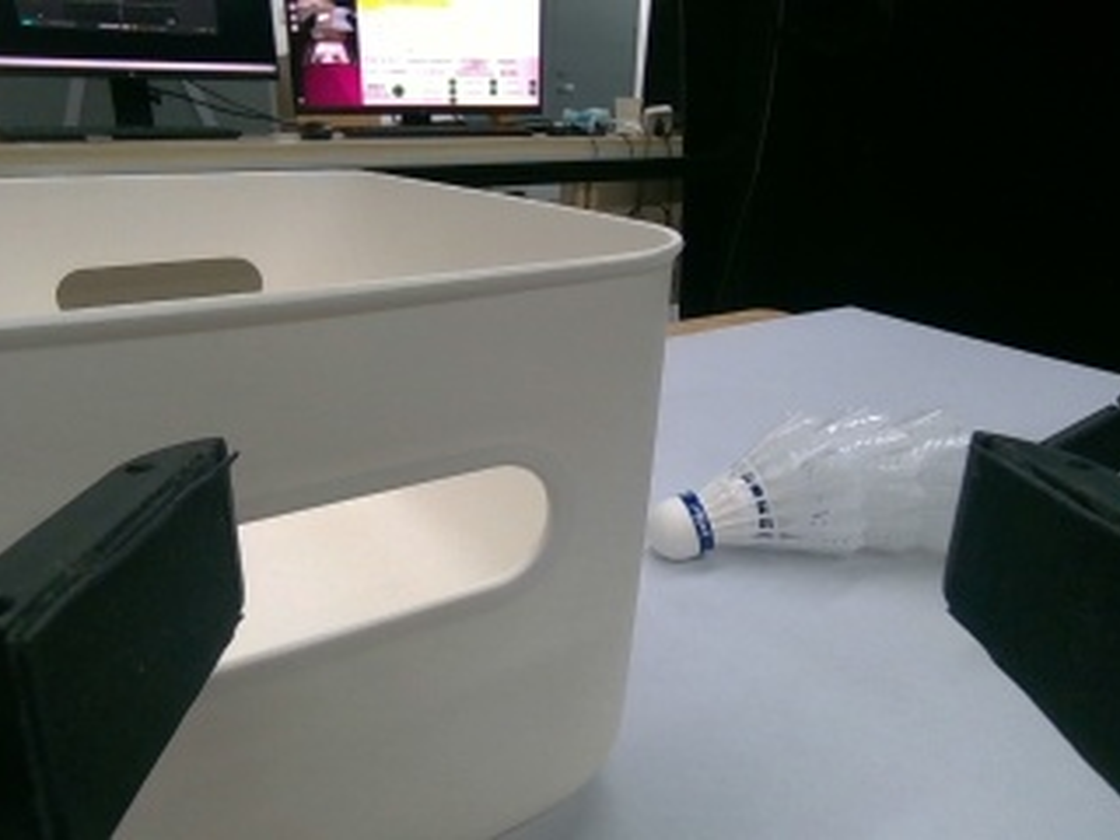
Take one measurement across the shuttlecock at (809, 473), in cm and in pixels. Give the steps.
Real size ≈ 5.6 cm
Edges: (808, 419), (811, 552)
Size in the image = sqrt((811 - 808)^2 + (552 - 419)^2) = 133 px
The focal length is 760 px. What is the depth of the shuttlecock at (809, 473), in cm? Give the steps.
Distance = focal length * real size / size in the image = 760 * 5.6 / 133 = 32.0 cm
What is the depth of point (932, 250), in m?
1.293
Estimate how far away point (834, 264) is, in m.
1.496
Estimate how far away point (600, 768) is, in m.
0.216
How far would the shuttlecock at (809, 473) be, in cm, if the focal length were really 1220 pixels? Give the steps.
Distance = focal length * real size / size in the image = 1220 * 5.6 / 133 = 51.4 cm
